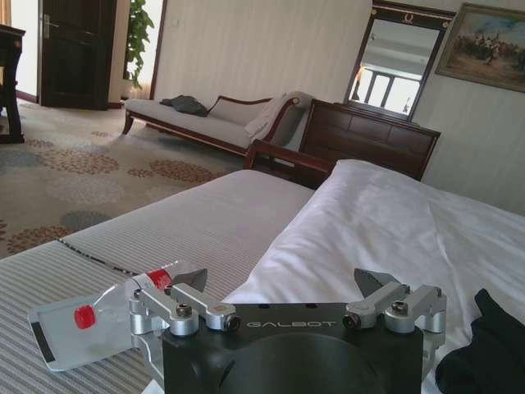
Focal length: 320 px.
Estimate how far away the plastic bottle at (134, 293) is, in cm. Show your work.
Physical size ≈ 20.2 cm
Endpoints: (79, 329), (184, 262)
Size in the image = √((184 - 79)² + (329 - 262)²) = 125 px
Depth = focal length × physical size / size in the image = 320 × 20.2 / 125 = 51.7 cm
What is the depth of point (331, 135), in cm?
306.4
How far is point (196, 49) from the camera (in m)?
3.771
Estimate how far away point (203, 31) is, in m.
3.694
